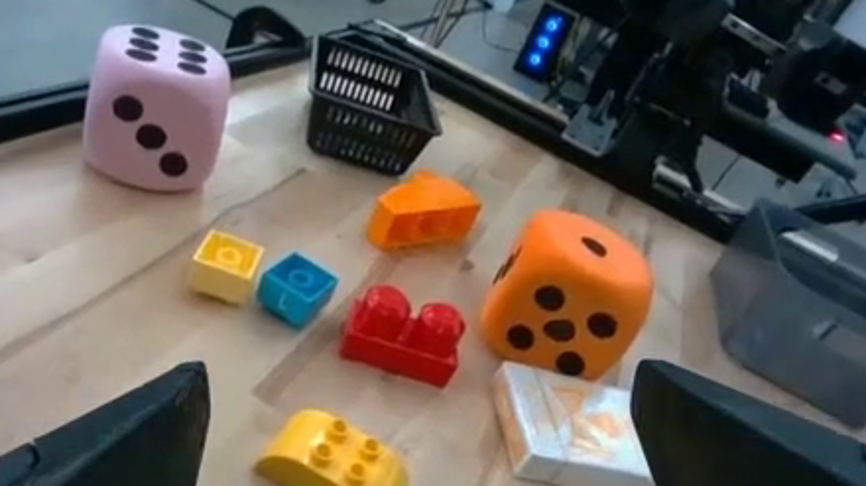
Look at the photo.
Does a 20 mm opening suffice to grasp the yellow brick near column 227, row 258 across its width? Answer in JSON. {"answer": false}
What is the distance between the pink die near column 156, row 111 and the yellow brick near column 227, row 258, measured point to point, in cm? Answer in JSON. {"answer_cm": 10.2}
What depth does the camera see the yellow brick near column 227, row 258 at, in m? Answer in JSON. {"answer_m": 0.348}
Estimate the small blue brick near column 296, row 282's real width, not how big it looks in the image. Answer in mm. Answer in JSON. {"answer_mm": 37}
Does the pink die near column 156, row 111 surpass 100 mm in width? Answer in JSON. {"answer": false}
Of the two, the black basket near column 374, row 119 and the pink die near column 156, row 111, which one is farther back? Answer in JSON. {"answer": "black basket"}
